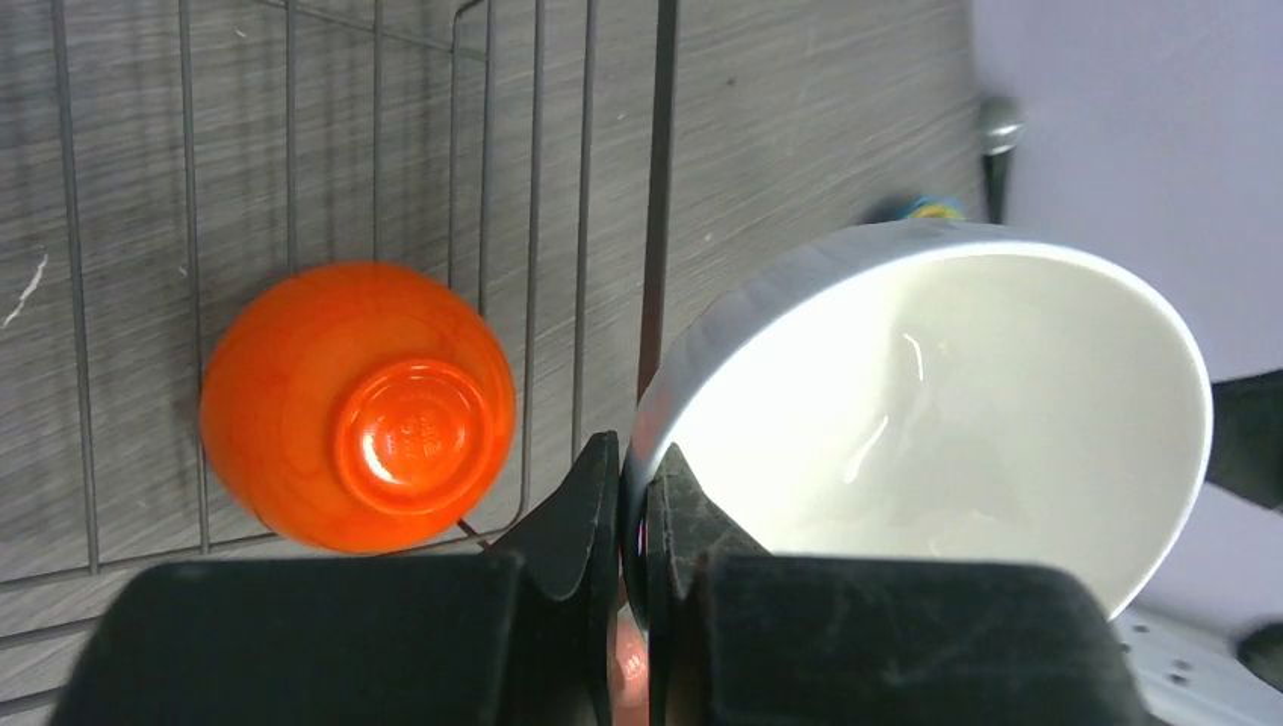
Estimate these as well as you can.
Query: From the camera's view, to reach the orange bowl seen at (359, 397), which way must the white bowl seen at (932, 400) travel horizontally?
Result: Left.
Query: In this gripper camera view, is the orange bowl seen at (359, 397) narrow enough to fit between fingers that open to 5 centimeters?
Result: No.
